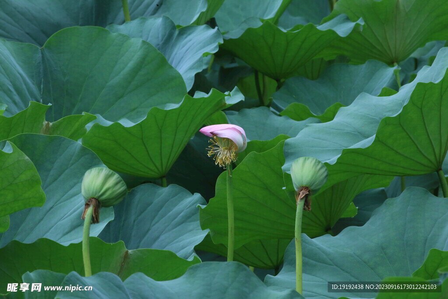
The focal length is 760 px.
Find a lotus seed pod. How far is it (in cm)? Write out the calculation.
Position in the image: (103, 186)
Endpoints: (82, 179), (125, 194)
Size in the image = sqrt((125 - 82)^2 + (194 - 179)^2) = 46 px
Real size ≈ 7.1 cm
Depth = focal length * real size / size in the image = 760 * 7.1 / 46 = 117.3 cm
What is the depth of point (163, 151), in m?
1.661
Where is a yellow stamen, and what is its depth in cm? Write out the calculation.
Position in the image: (222, 151)
Endpoints: (212, 138), (231, 162)
Size in the image = sqrt((231 - 212)^2 + (162 - 138)^2) = 31 px
Real size ≈ 5.2 cm
Depth = focal length * real size / size in the image = 760 * 5.2 / 31 = 127.5 cm
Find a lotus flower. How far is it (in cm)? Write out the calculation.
Position in the image: (225, 142)
Endpoints: (216, 124), (234, 161)
Size in the image = sqrt((234 - 216)^2 + (161 - 124)^2) = 41 px
Real size ≈ 6.9 cm
Depth = focal length * real size / size in the image = 760 * 6.9 / 41 = 127.9 cm
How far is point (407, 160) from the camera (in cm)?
147.4
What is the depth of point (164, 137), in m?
1.618
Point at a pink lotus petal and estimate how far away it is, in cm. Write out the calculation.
Position in the image: (227, 133)
Endpoints: (204, 127), (246, 140)
Size in the image = sqrt((246 - 204)^2 + (140 - 127)^2) = 44 px
Real size ≈ 7.5 cm
Depth = focal length * real size / size in the image = 760 * 7.5 / 44 = 129.5 cm
